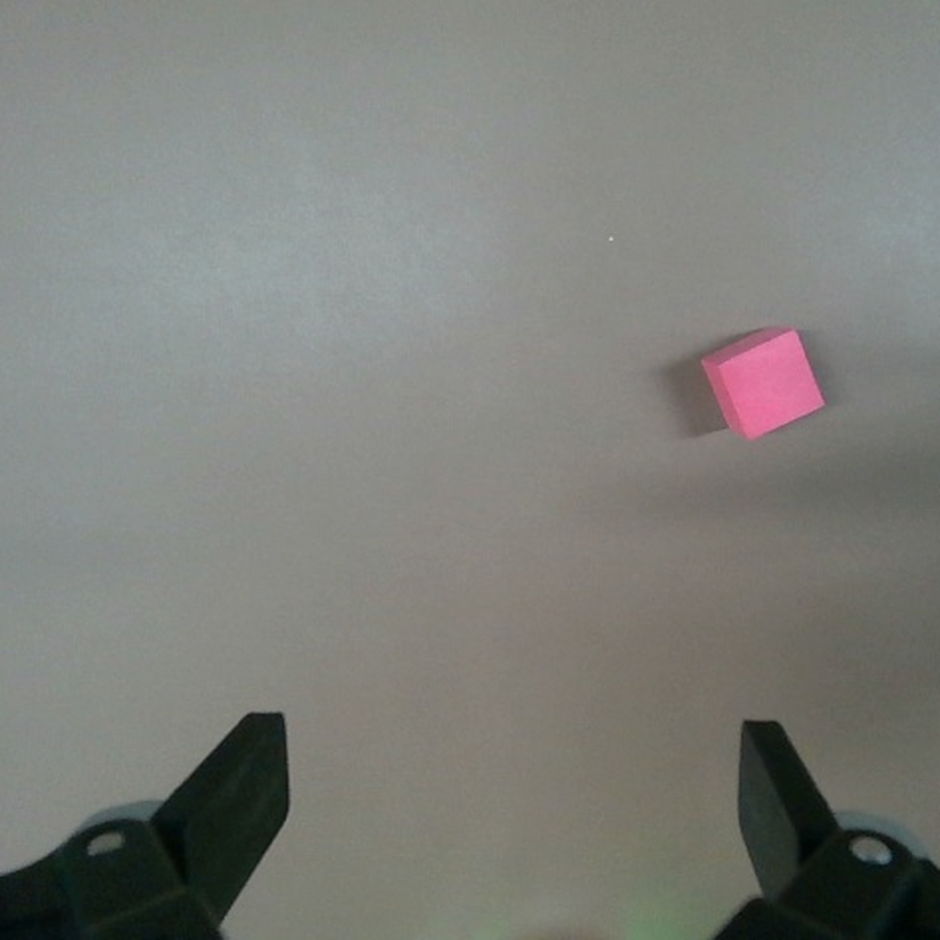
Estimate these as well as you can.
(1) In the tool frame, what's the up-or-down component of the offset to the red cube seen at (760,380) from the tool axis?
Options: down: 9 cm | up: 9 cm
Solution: up: 9 cm
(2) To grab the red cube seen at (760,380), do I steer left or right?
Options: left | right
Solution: right
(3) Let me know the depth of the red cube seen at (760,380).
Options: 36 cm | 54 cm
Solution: 54 cm
